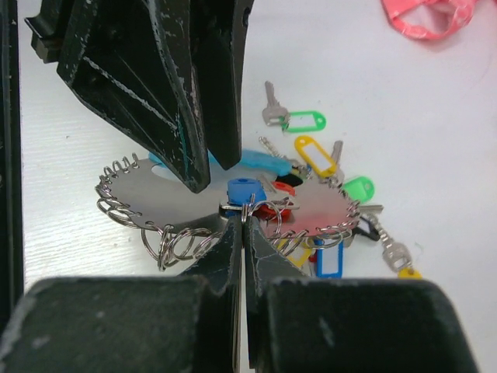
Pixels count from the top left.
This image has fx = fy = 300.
[request] Which of the blue-tagged key at (241,188) or the green tag at (303,120) would a ball rolled straight from the camera at constant speed take longer to hit, if aimed at each in turn?
[reply] the green tag
[request] With focus locked on the green tag at (303,120), does the blue-tagged key at (241,188) sit in front of the focus or behind the focus?
[reply] in front of the focus
